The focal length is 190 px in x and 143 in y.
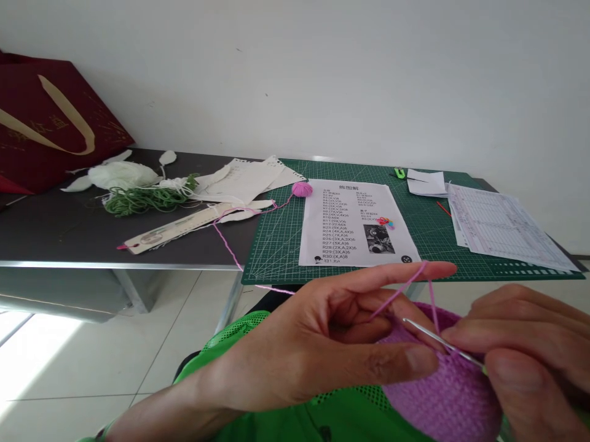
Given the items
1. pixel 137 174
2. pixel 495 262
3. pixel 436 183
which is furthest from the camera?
pixel 436 183

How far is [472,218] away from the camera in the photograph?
0.378 meters

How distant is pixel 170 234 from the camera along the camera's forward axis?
1.161 feet

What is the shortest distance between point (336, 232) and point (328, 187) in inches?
6.69

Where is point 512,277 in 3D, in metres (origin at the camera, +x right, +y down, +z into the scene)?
(0.377, 0.132, 0.278)

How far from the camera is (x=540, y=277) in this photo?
278mm

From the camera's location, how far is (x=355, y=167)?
1.781 ft

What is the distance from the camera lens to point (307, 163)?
1.782 feet

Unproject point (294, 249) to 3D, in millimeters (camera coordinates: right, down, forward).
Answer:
(1, 62, 331)

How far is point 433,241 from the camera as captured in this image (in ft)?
1.099

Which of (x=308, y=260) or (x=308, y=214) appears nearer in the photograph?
(x=308, y=260)

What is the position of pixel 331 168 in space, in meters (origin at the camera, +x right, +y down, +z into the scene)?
(0.104, -0.193, 0.530)

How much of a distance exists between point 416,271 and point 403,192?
427mm

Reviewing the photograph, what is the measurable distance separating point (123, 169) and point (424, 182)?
642 mm

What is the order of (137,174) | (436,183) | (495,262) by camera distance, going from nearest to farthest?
(495,262) → (137,174) → (436,183)

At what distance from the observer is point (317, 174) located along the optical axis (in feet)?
1.654

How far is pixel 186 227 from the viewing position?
0.364 m

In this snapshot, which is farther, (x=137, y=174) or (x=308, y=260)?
(x=137, y=174)

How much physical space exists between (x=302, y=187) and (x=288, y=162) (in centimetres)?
18.7

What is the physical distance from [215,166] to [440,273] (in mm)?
538

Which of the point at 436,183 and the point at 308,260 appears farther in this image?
the point at 436,183

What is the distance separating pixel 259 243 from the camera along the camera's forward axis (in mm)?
340

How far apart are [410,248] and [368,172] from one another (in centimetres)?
32.1
